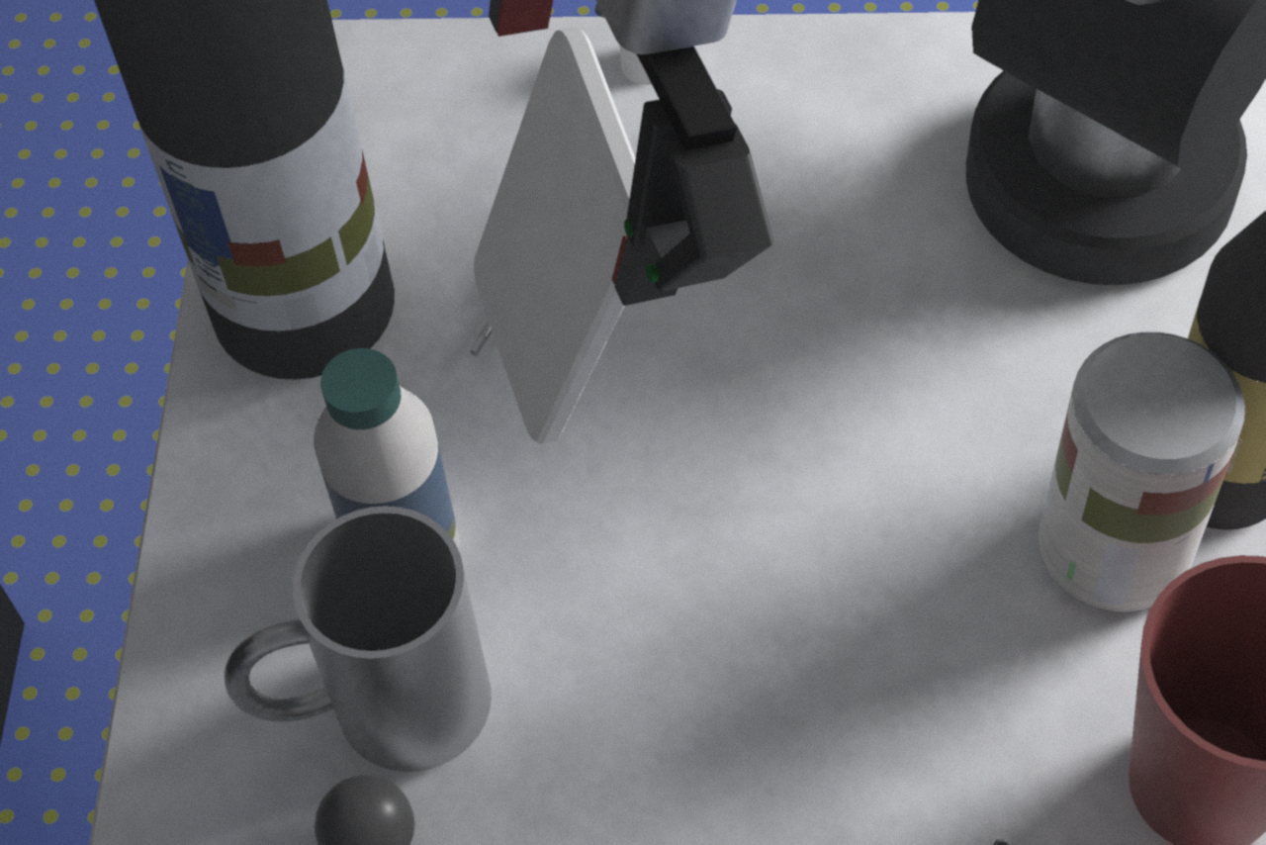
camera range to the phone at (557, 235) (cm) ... 61
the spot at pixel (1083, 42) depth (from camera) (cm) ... 91
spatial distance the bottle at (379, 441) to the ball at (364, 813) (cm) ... 15
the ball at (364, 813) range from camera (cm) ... 84
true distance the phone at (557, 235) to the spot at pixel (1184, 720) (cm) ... 41
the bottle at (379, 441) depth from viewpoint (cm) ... 84
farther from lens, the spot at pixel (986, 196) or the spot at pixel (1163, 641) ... spot at pixel (986, 196)
